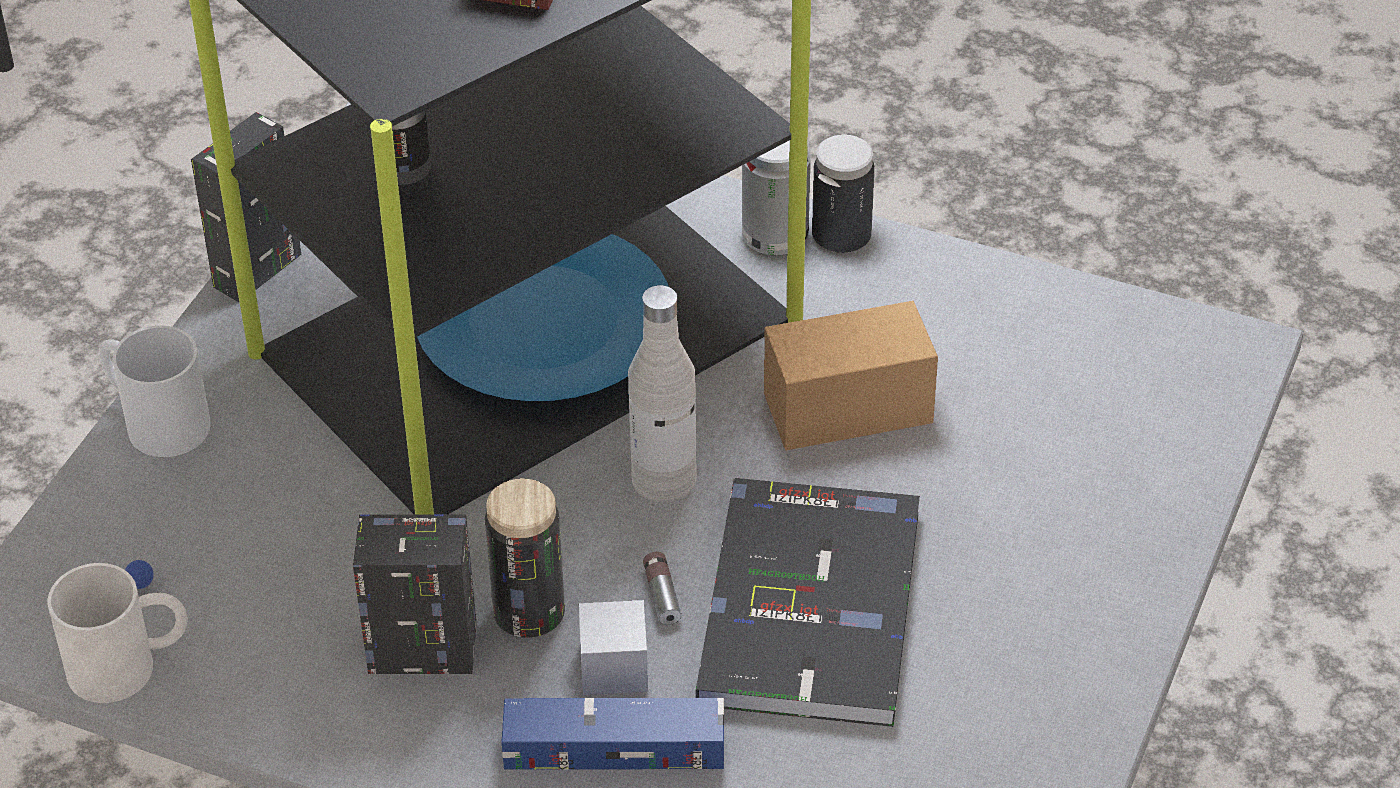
How distant is the box located at (415,594) from the jar located at (843,193)? (in metres) Format: JSON
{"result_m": 0.66}
How distant is the book located at (810,602) from the spot at pixel (444,485)? (in metres) Format: JSON
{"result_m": 0.37}
How distant is the battery located at (662,588) from the spot at pixel (479,355)? (in metres) Format: JSON
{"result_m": 0.35}
